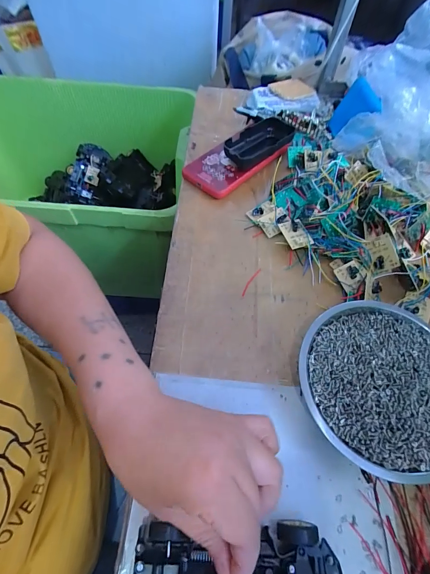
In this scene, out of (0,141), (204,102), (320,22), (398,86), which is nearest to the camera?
(398,86)

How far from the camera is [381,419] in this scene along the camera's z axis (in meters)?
0.24

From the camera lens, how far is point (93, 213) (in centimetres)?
49.0

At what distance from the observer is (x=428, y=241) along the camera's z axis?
0.38m

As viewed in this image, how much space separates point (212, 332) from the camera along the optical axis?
317 mm

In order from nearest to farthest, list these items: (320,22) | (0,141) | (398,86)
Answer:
1. (398,86)
2. (320,22)
3. (0,141)

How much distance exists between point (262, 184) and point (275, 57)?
297 mm

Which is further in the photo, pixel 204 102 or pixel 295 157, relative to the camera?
pixel 204 102

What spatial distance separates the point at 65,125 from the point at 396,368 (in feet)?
2.77

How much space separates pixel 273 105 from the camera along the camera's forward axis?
501 millimetres

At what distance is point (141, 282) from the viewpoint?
2.015 feet

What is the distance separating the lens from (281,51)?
559 mm

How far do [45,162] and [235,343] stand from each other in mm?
802

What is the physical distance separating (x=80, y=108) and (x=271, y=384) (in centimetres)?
74.4

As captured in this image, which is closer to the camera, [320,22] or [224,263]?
[224,263]

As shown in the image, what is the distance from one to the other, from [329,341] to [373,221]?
0.17 metres

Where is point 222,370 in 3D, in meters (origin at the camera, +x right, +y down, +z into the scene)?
(0.008, 0.082, 0.296)

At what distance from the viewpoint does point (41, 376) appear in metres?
0.32

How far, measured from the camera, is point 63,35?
725mm

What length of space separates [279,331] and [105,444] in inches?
7.67

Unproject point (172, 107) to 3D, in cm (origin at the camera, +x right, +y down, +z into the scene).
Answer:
(-9.3, -39.3, 66.4)

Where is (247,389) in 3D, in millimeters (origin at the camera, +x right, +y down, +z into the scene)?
(31, 98, 290)
